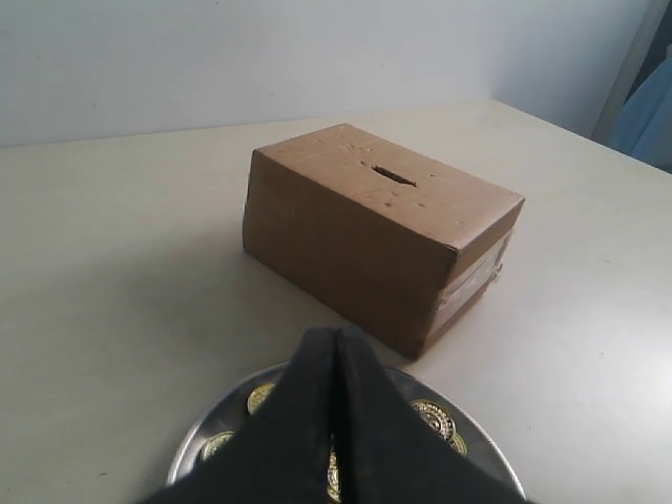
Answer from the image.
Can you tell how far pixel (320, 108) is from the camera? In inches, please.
33.4
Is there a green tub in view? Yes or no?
No.
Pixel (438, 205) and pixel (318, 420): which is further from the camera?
pixel (438, 205)
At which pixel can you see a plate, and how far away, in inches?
(494, 454), 12.8 inches
